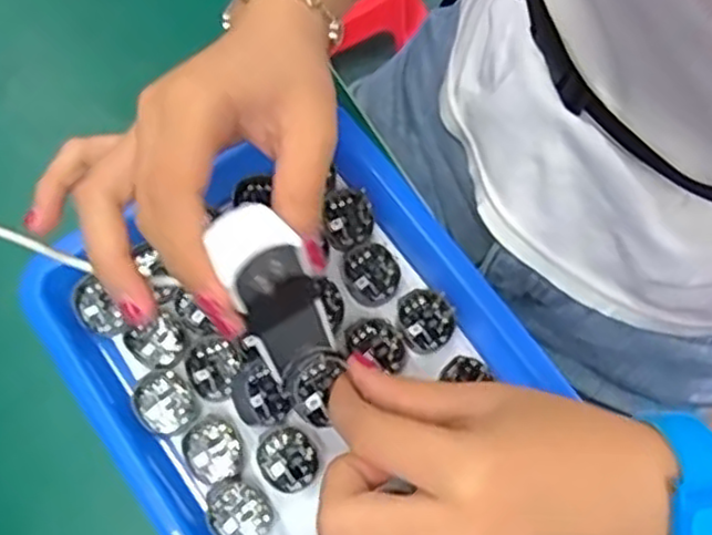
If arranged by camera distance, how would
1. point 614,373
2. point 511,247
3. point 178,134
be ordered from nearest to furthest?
point 178,134, point 511,247, point 614,373

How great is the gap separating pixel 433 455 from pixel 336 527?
0.126ft

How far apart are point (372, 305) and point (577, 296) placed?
0.131m

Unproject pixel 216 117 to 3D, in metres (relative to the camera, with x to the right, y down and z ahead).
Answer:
(-0.047, -0.050, 0.257)

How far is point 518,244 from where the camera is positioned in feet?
1.363

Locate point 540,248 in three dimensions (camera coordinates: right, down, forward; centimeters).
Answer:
(9.9, -1.0, 41.2)

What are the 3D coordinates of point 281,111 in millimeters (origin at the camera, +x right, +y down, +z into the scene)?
(-27, -56, 275)

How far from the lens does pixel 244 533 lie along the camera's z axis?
1.055 feet

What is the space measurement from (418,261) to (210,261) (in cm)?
15.1

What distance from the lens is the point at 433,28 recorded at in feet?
1.695

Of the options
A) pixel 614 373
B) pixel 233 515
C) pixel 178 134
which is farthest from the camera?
pixel 614 373

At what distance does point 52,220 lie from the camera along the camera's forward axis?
0.282 metres

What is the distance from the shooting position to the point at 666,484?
25.2 cm

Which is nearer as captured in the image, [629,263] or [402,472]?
[402,472]

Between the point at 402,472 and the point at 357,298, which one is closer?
the point at 402,472

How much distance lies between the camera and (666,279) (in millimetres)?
386

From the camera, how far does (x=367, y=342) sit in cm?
35.2

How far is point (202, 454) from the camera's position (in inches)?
13.03

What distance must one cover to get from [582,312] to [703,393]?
0.343 feet

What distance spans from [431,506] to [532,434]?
0.041 m

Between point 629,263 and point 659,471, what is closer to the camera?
point 659,471

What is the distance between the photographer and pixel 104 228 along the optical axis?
0.859 feet

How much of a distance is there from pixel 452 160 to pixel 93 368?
249mm
